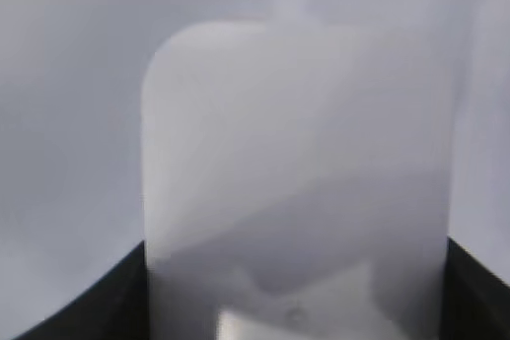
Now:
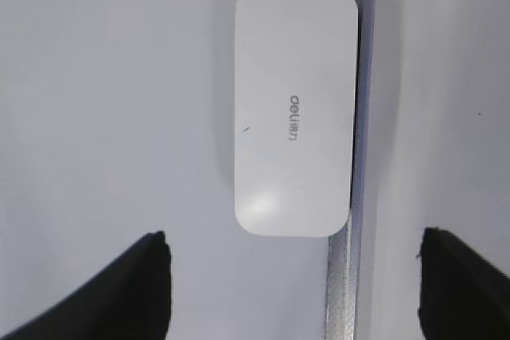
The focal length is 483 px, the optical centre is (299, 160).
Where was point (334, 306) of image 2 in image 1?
out of view
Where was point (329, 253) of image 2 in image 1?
out of view
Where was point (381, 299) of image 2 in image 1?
out of view
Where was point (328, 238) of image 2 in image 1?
out of view
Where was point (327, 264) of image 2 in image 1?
out of view
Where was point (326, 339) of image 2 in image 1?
out of view
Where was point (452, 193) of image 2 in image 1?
out of view
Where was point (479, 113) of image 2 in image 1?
out of view
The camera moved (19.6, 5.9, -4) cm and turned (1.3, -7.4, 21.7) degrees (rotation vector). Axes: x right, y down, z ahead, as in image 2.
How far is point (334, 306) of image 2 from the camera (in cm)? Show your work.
Same point in image 1: out of view, so can't triangulate
Depth by eye ~ 30.4 cm
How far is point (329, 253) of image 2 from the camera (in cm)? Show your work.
Same point in image 1: out of view, so can't triangulate
Depth by eye ~ 30.0 cm
